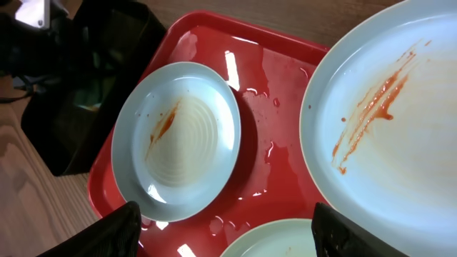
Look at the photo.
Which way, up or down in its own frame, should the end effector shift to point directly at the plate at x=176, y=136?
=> To aim directly at the plate at x=176, y=136, the end effector must shift, in its own frame, down.
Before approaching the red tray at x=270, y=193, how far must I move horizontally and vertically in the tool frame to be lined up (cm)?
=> The sideways and vertical offset from the gripper's axis to the red tray at x=270, y=193 is 4.2 centimeters right and 7.9 centimeters down.
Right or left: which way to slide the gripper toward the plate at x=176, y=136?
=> Aligning the TCP with the plate at x=176, y=136 requires a shift to the left.
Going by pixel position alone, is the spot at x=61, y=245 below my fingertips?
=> Yes.
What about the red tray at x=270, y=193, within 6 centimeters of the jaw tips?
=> no
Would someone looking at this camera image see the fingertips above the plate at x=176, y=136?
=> No.
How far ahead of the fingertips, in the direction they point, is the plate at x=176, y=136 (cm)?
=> The approach depth from the fingertips to the plate at x=176, y=136 is about 18.1 centimeters.
